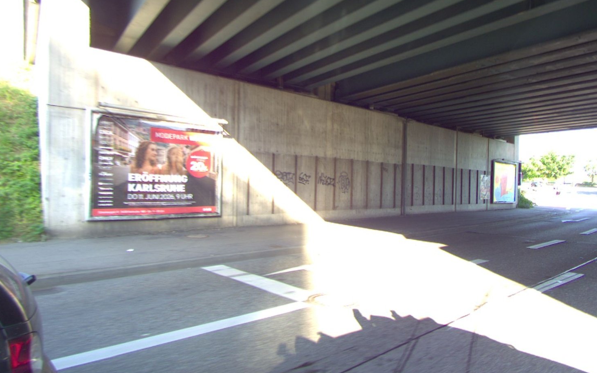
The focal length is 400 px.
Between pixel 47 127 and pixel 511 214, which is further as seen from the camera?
pixel 511 214

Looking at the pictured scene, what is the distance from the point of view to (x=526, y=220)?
781 inches

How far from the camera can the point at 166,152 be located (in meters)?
11.2

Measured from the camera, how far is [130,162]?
34.2ft

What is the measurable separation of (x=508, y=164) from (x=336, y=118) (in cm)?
1729

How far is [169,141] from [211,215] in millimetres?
2520

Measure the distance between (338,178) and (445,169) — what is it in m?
8.75

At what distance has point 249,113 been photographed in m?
13.3

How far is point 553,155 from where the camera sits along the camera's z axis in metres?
70.6

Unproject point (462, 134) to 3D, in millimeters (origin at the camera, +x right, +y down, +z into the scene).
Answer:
(9362, -2869, 23543)

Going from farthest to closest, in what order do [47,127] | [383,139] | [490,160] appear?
[490,160], [383,139], [47,127]

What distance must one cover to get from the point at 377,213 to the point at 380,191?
99cm

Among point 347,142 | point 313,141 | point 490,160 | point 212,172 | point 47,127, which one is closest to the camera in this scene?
point 47,127

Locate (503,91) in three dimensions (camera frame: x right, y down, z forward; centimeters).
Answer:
(809, -361, 1636)

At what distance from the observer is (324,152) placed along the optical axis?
1572 centimetres

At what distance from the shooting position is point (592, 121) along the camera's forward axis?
2357cm

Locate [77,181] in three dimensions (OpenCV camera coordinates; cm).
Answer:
(-542, -12, 972)

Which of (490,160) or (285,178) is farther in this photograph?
(490,160)

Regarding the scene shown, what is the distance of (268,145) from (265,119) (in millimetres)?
850

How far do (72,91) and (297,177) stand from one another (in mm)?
7667

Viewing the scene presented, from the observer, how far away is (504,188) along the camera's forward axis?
27.6 m

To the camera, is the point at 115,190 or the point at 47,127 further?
the point at 115,190

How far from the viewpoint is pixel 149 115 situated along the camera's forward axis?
10.8 metres
